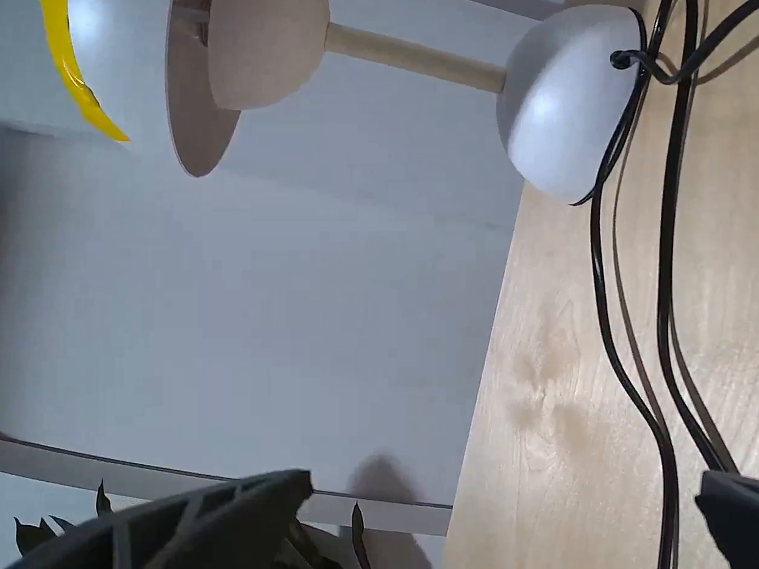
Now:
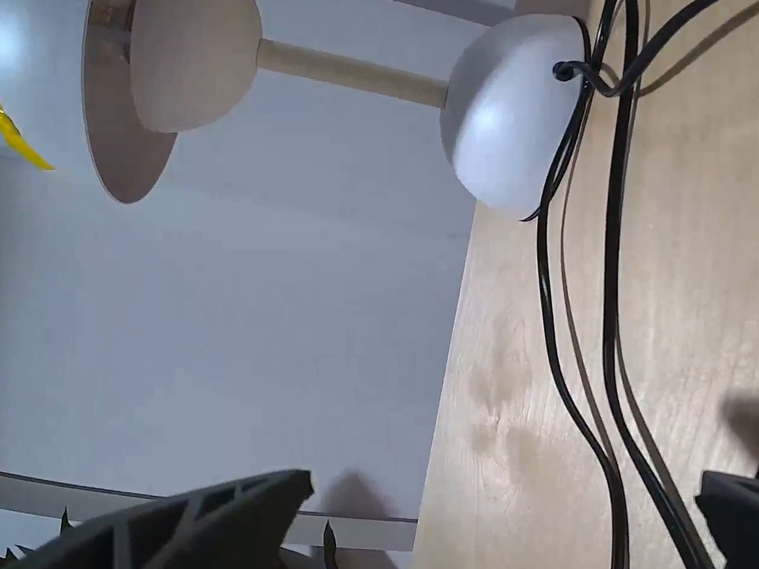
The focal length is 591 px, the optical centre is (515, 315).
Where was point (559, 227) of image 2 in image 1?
[613, 209]
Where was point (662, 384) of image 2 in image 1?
[716, 354]
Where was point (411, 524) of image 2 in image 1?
[440, 507]
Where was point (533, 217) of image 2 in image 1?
[585, 200]
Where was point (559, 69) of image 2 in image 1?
[617, 57]
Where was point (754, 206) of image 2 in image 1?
out of view
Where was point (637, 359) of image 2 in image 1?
[691, 332]
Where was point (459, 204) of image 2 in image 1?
[501, 194]
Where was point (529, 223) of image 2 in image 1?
[581, 207]
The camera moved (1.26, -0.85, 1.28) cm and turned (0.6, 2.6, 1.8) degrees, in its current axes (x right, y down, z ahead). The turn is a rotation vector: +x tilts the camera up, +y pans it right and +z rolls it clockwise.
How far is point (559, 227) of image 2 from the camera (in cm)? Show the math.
Match in image 1: (613, 209)
Lens distortion: small
With the camera's turn undone = (613, 209) rotated by (-0.6, -2.6, -1.8) degrees = (582, 213)
Shift in x = 582 - 559 = 23 px
Pixels from centre = 582 - 515 = 67 px
Depth = (focal length * move right - pixels from centre * move ahead) / shift = (591 * 1.26 - 67 * 1.28) / 23 = (744.66 - 85.76) / 23 = 658.9 / 23 = 28.6 cm
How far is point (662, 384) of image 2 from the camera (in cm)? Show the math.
Match in image 1: (716, 354)
Lens distortion: small
With the camera's turn undone = (716, 354) rotated by (-0.6, -2.6, -1.8) degrees = (688, 354)
Shift in y = 354 - 384 = -30 px
Pixels from centre = 354 - 315 = 39 px
Depth = (focal length * move down - pixels from centre * move ahead) / shift = (591 * (-0.85) - 39 * 1.28) / (-30) = (-502.35 - 49.92) / (-30) = -552.27 / (-30) = 18.4 cm
